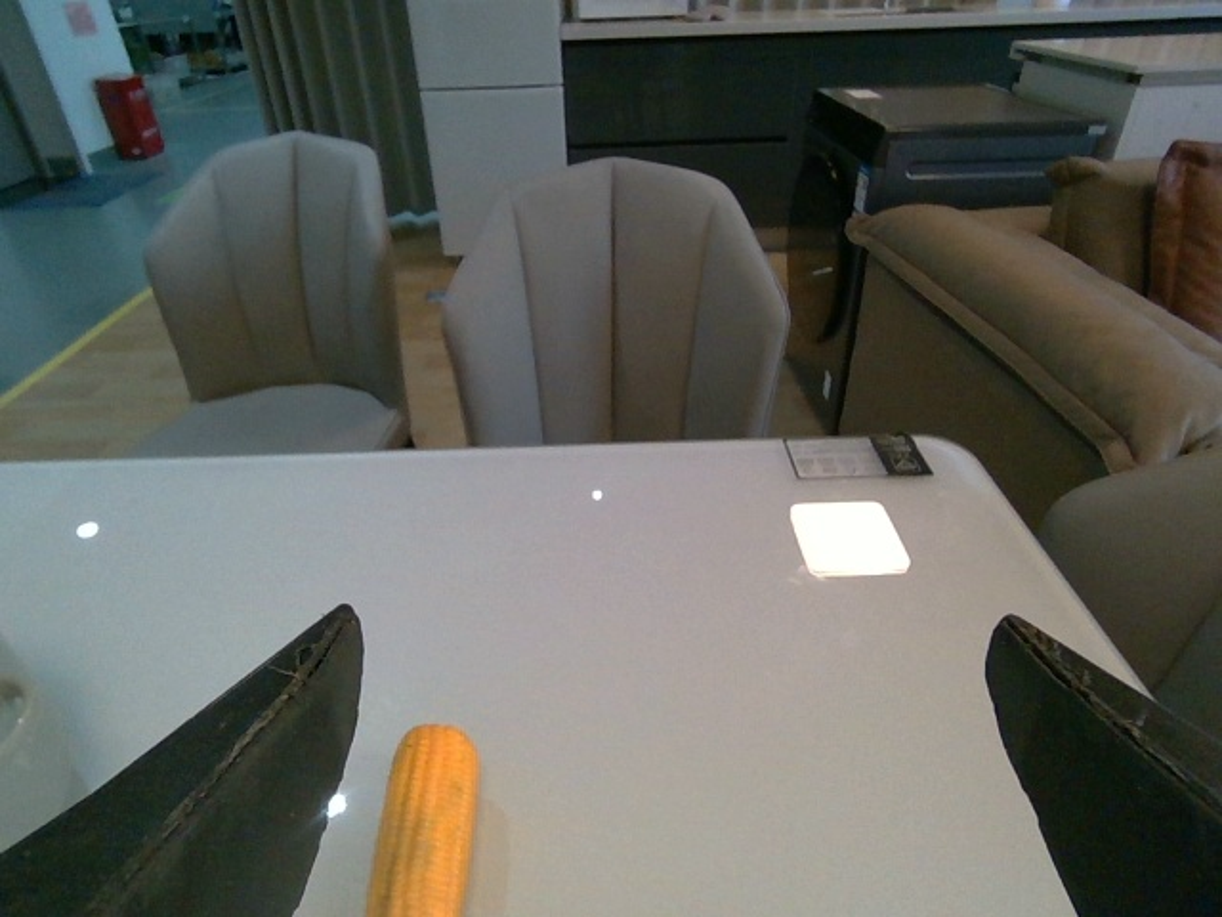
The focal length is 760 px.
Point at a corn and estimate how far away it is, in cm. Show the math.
Pixel: (422, 858)
Edge pixels: (382, 817), (472, 831)
Apparent size = √((472 - 382)² + (831 - 817)²) = 91 px
Actual size ≈ 4.7 cm
Depth = focal length × actual size / apparent size = 760 × 4.7 / 91 = 39.3 cm
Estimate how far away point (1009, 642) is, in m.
0.10
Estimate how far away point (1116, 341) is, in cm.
106.3
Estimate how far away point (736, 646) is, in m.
0.58
